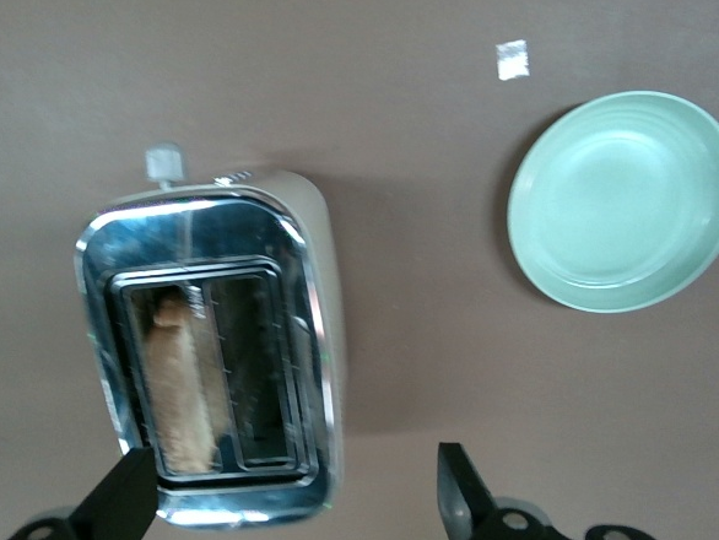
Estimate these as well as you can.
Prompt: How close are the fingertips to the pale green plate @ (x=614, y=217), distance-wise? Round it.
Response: 41 centimetres

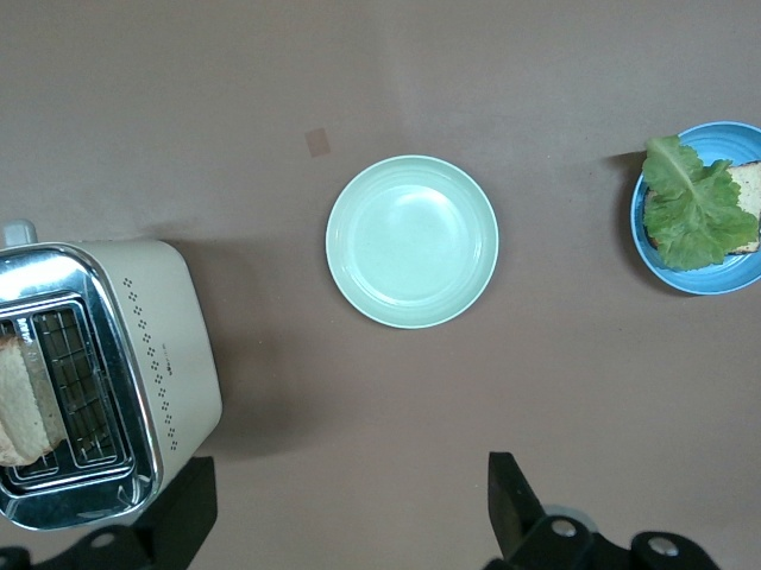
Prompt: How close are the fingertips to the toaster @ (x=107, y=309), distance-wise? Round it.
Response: 31 centimetres

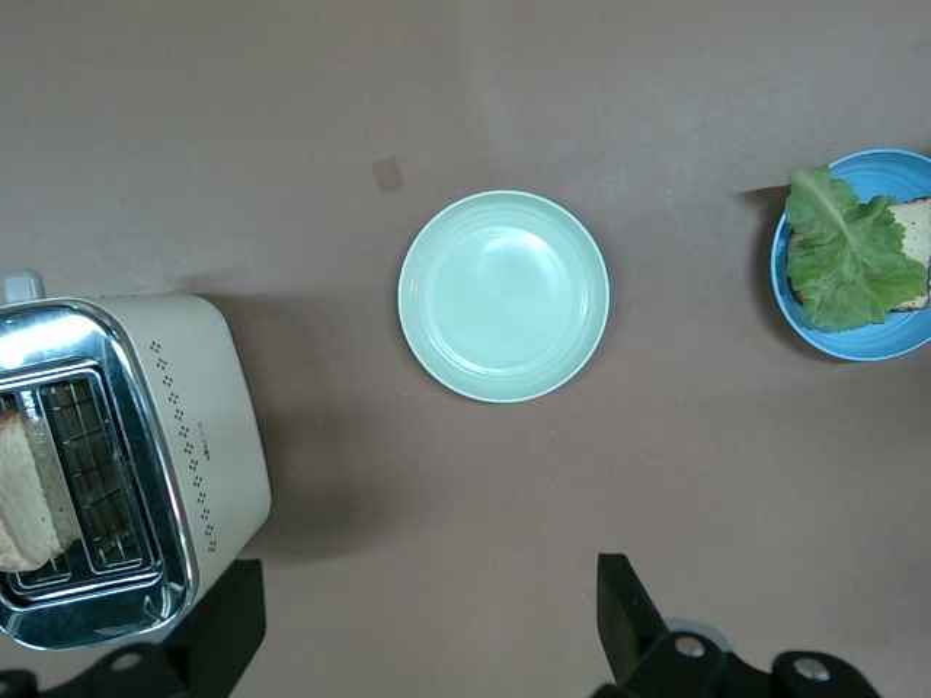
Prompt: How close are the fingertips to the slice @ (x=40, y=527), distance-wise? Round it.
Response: 36 centimetres

